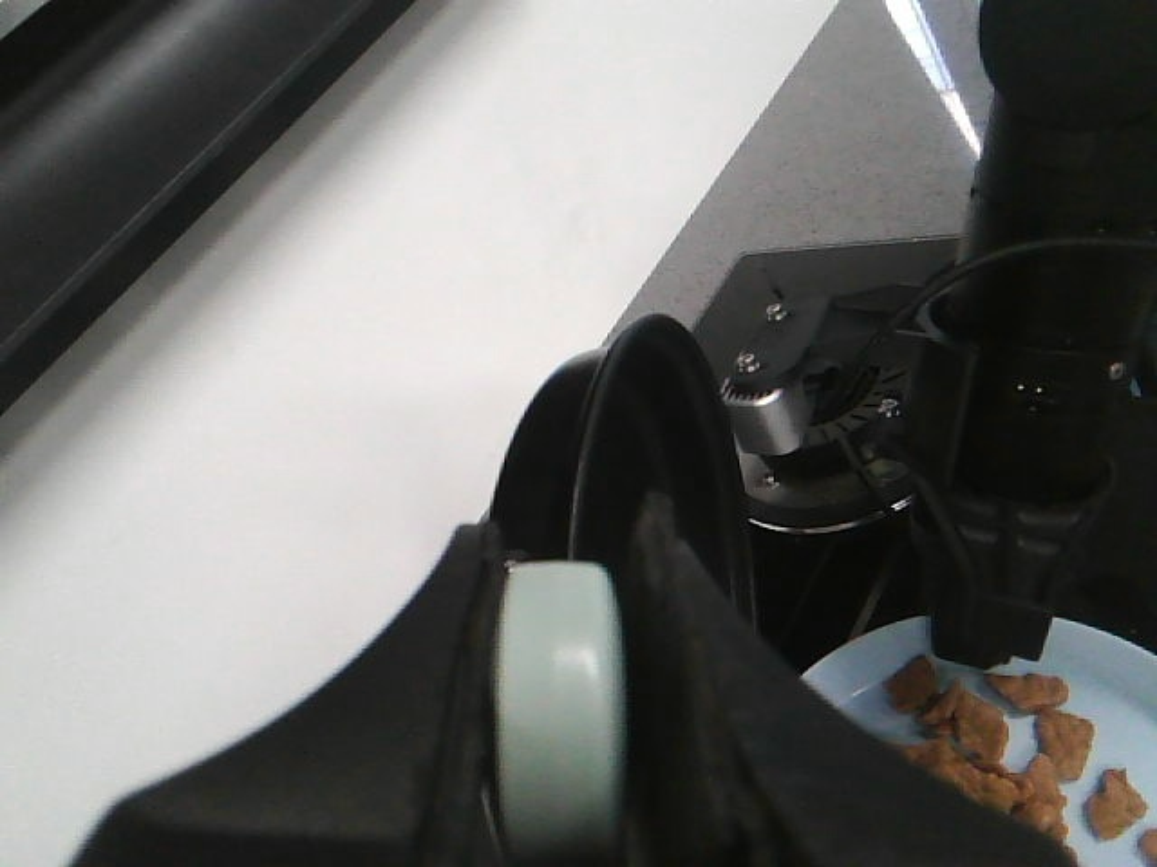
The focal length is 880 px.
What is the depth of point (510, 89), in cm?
68.5
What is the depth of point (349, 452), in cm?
62.0
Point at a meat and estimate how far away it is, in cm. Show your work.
Location: (1114, 804)
Edges: (1088, 819), (1132, 790)
Size in pixels = √((1132 - 1088)² + (819 - 790)²) = 53 px
Actual size ≈ 1.9 cm
Distance from the camera = focal length × actual size / size in pixels = 880 × 1.9 / 53 = 31.5 cm
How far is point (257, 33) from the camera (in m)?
0.512
